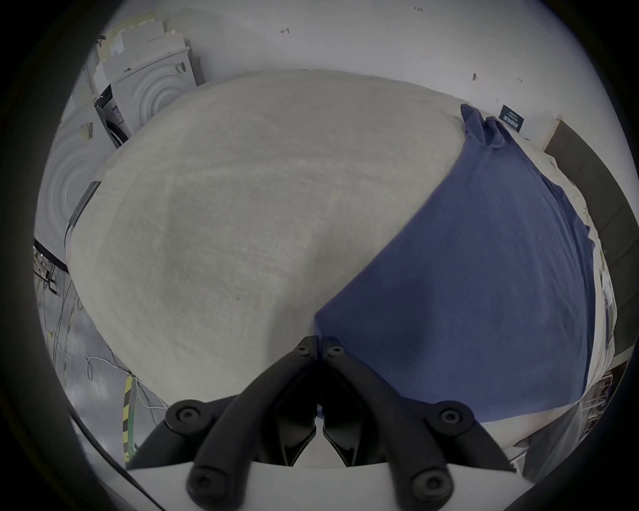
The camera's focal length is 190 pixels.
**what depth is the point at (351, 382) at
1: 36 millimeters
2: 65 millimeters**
2

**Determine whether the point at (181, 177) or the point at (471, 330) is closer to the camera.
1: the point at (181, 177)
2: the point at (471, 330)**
2

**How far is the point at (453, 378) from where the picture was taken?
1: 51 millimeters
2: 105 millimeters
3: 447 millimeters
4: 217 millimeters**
2

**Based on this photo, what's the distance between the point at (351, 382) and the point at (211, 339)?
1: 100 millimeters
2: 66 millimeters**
1

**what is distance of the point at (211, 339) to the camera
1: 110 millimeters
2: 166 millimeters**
1

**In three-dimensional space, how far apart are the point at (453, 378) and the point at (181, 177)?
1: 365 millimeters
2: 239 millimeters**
1

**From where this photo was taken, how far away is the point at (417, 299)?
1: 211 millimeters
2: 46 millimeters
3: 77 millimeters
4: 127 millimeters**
4

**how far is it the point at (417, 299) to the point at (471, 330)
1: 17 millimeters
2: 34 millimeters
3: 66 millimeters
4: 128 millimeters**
3

